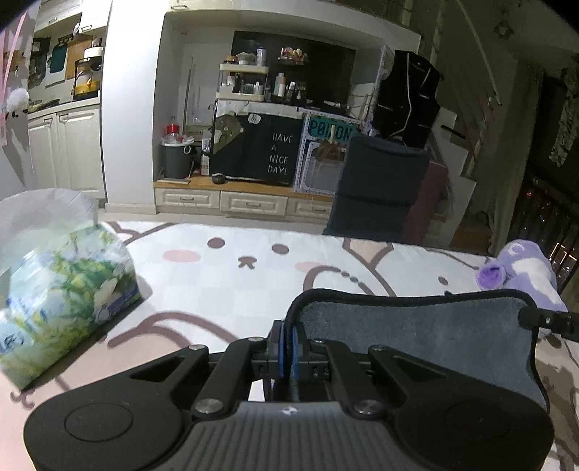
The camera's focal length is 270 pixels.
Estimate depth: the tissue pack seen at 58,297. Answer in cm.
Approximately 15.4 centimeters.
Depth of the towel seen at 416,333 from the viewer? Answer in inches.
Approximately 7.4 inches.
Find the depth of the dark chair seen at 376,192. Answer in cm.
Approximately 102.8 centimeters.
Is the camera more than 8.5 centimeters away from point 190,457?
No.
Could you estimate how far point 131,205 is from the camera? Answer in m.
Approximately 1.783 meters.
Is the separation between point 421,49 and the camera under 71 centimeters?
No.
